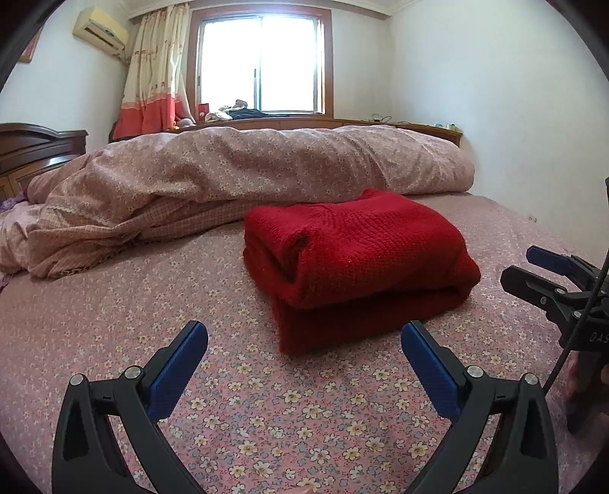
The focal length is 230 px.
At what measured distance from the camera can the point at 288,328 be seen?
163 millimetres

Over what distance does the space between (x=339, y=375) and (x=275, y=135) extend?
0.396m

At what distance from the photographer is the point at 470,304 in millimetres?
210

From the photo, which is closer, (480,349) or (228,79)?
(480,349)

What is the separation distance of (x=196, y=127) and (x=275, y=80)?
1073 mm

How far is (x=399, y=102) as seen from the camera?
82.05 inches

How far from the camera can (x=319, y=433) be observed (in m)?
0.118

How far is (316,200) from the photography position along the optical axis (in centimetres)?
44.4

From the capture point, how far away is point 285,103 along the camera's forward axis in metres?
2.222

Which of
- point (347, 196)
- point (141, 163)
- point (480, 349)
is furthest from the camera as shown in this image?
point (347, 196)

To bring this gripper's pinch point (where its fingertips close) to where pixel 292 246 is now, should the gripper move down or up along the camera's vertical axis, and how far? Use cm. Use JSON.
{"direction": "up", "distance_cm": 4.1}

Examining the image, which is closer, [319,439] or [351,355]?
[319,439]

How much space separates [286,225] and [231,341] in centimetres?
11.2

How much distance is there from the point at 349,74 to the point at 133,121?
7.715ft

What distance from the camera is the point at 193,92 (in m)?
1.821

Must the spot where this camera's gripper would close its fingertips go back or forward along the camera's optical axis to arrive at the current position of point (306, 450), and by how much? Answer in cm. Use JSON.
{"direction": "back", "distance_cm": 2.4}

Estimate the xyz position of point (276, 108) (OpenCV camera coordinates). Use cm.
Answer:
(-32.2, -164.3, 222.5)

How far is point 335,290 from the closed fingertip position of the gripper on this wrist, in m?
0.027

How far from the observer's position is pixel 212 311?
22.4 centimetres

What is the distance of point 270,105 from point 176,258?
2536mm

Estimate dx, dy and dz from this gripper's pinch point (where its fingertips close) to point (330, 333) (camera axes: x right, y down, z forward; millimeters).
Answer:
(20, 24, 40)

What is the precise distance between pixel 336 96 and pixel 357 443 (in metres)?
2.834

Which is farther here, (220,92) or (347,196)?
(220,92)

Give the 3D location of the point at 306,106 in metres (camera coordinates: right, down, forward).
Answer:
(0.013, -1.701, 2.279)

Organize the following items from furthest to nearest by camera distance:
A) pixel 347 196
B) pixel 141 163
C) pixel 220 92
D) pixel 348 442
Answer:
pixel 220 92 > pixel 347 196 > pixel 141 163 > pixel 348 442

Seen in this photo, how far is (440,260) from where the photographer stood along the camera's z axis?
186 millimetres

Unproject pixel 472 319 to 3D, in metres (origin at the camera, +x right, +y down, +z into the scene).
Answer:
(0.174, 0.067, 0.190)
